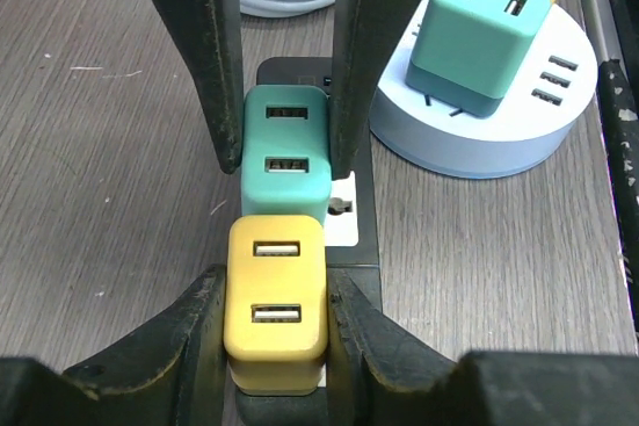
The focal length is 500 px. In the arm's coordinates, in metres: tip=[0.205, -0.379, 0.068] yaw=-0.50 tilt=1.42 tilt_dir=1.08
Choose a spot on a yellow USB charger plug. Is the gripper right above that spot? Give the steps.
Yellow USB charger plug: pixel (275, 319)
Where the gripper would land: (274, 279)
Gap right in the picture ≈ 0.002 m
Gap up in the picture ≈ -0.020 m
Picture right, in the arm's axes = (cos(yaw), sin(yaw)) = (cos(-0.50), sin(-0.50)) = (0.878, -0.479)
Picture up, in the arm's axes = (-sin(yaw), cos(yaw)) = (0.479, 0.878)
Move = gap right · picture right + gap up · picture up = 0.002 · (0.878, -0.479) + (-0.020) · (0.479, 0.878) = (-0.008, -0.019) m
Goal = tip + move = (0.205, -0.379) + (-0.008, -0.019) = (0.197, -0.398) m
Distance to move = √((-0.008)² + (-0.019)²) = 0.021 m
Lined up (within 0.02 m)? 0.021 ≥ 0.02, so no
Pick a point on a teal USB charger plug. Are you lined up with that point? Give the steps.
Teal USB charger plug: pixel (288, 163)
Where the gripper would land: (274, 279)
Gap right in the picture ≈ 0.004 m
Gap up in the picture ≈ 0.025 m
Picture right, in the arm's axes = (cos(yaw), sin(yaw)) = (cos(-0.50), sin(-0.50)) = (0.878, -0.479)
Picture up, in the arm's axes = (-sin(yaw), cos(yaw)) = (0.479, 0.878)
Move = gap right · picture right + gap up · picture up = 0.004 · (0.878, -0.479) + 0.025 · (0.479, 0.878) = (0.015, 0.020) m
Goal = tip + move = (0.205, -0.379) + (0.015, 0.020) = (0.220, -0.359) m
Distance to move = √(0.015² + 0.020²) = 0.025 m
Lined up (within 0.02 m)? 0.025 ≥ 0.02, so no
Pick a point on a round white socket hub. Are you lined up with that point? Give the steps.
Round white socket hub: pixel (509, 129)
Where the gripper would land: (274, 279)
Gap right in the picture ≈ 0.096 m
Gap up in the picture ≈ 0.079 m
Picture right, in the arm's axes = (cos(yaw), sin(yaw)) = (cos(-0.50), sin(-0.50)) = (0.878, -0.479)
Picture up, in the arm's axes = (-sin(yaw), cos(yaw)) = (0.479, 0.878)
Move = gap right · picture right + gap up · picture up = 0.096 · (0.878, -0.479) + 0.079 · (0.479, 0.878) = (0.122, 0.023) m
Goal = tip + move = (0.205, -0.379) + (0.122, 0.023) = (0.327, -0.356) m
Distance to move = √(0.122² + 0.023²) = 0.124 m
Lined up (within 0.02 m)? 0.124 ≥ 0.02, so no
